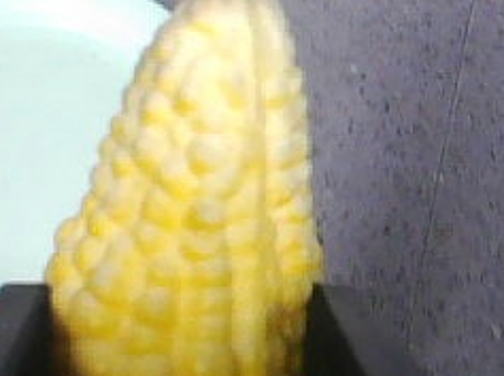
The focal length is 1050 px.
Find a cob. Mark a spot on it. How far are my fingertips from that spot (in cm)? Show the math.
Where the fingertips would meet: pixel (178, 363), depth ≈ 12.0 cm
Cob: pixel (188, 260), depth ≈ 10.4 cm
Forward = object depth - fingertip depth = 10.4 - 12.0 = -1.6 cm
Right of the fingertips ≈ 0.1 cm
Down from the fingertips ≈ -1.4 cm
Distance = √(forward² + right² + down²) = √((-1.6)² + 0.1² + (-1.4)²) = 2.1 cm
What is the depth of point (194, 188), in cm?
10.5
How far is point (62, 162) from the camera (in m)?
0.479
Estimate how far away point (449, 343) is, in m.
0.458
